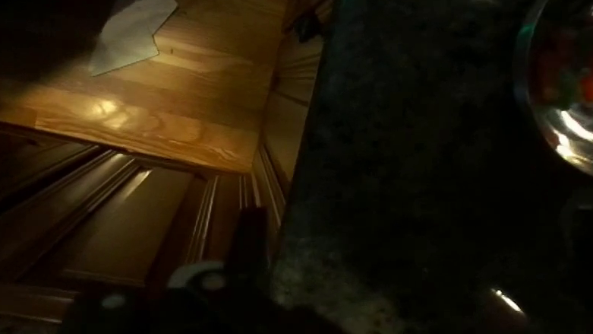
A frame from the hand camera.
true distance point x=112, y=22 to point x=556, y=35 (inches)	41.1
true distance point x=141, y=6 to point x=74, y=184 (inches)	21.0
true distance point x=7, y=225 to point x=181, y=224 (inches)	8.0
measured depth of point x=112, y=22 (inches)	46.5
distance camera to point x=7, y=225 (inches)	22.0
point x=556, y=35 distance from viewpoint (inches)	12.3
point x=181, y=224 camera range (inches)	27.7
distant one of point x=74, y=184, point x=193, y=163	point x=193, y=163
